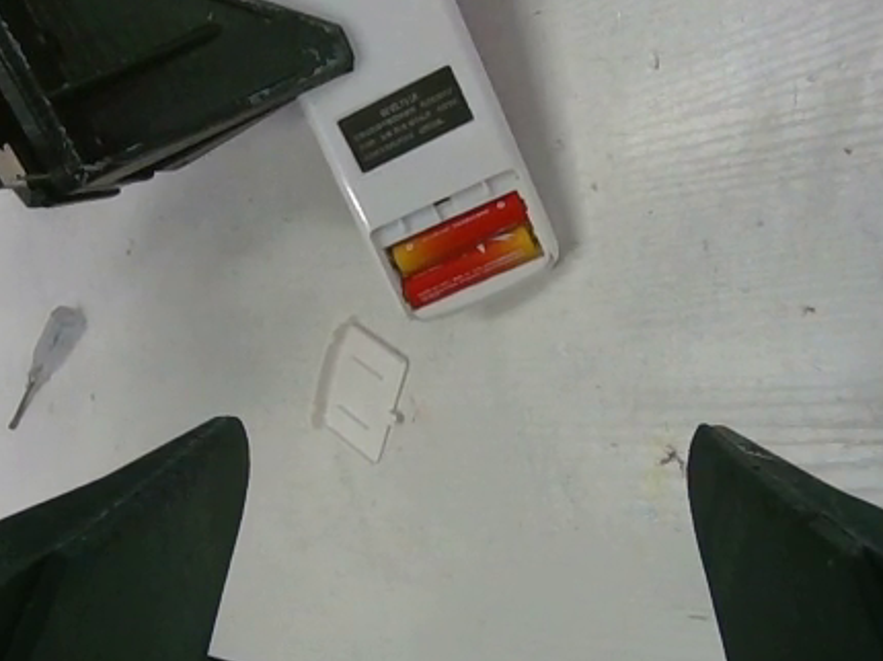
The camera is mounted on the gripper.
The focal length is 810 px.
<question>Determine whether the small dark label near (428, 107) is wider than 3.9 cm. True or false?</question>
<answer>False.</answer>
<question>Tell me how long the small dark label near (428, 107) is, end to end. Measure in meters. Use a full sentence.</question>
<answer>The actual length of the small dark label near (428, 107) is close to 0.036 m.</answer>
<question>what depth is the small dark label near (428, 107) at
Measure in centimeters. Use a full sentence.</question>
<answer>Along the camera's viewing axis, the small dark label near (428, 107) is 23.3 cm out.</answer>
